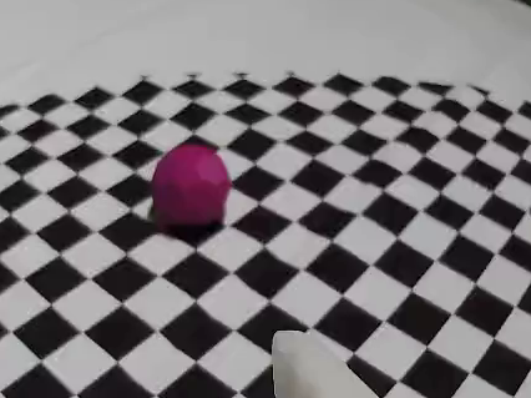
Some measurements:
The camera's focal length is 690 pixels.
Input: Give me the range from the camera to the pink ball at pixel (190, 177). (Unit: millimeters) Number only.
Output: 274
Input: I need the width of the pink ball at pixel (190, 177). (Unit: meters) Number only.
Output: 0.032
